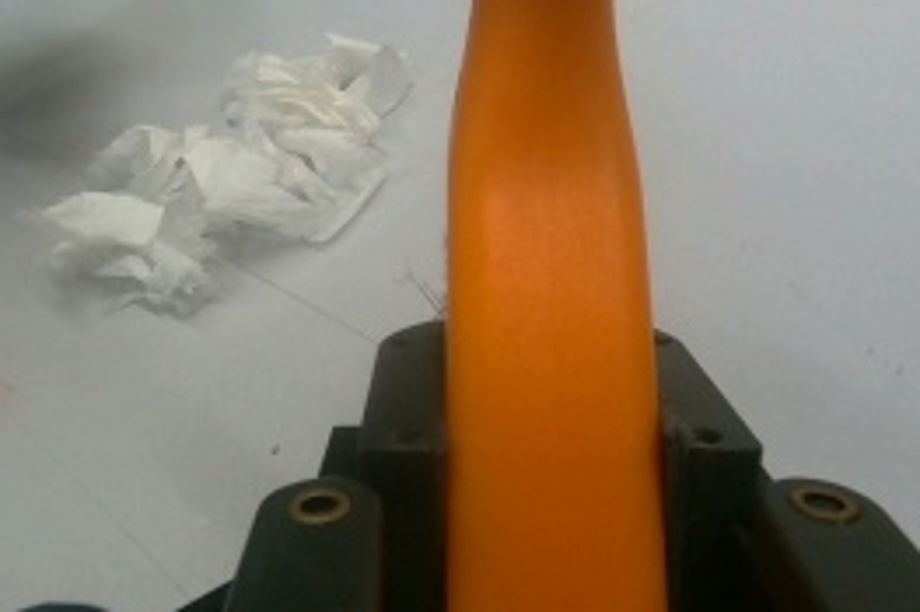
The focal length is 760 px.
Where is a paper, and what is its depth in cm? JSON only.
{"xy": [281, 176], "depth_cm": 28.8}
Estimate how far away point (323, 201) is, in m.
0.291
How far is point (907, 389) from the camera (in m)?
0.202
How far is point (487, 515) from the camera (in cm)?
7.8
